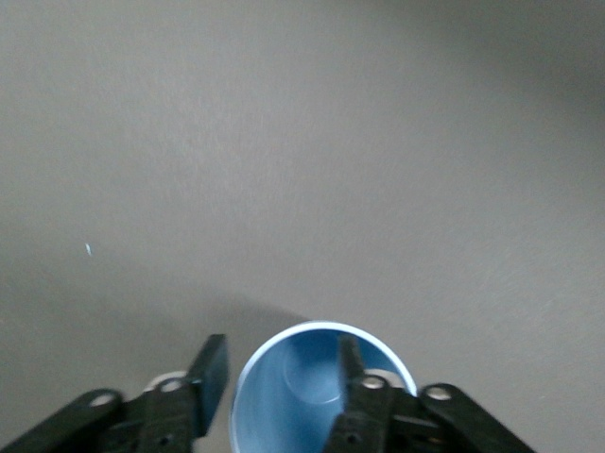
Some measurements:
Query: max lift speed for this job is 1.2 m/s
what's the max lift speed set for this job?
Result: the max lift speed is 1.2 m/s.
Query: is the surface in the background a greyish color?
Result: yes, the surface is grey.
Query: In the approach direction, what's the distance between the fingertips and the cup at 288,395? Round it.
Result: about 5 cm
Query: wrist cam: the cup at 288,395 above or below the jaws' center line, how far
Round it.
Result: 4 cm down
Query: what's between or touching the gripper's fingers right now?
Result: the rim of a blue cup
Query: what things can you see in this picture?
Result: a blue cup, black gripper fingers, a grey surface
